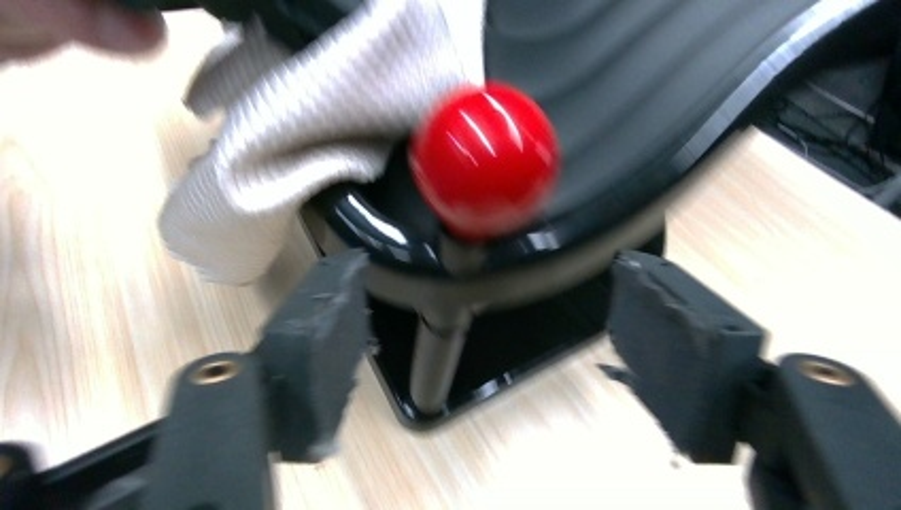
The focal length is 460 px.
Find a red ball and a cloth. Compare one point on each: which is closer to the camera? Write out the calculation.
Red ball: pixel (483, 145), depth ≈ 9.1 cm
Cloth: pixel (324, 105), depth ≈ 11.9 cm
Compare the depths: 9.1 < 11.9
Closer to the camera: red ball
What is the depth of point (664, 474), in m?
0.200
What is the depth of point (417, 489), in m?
0.183
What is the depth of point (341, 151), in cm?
13.0
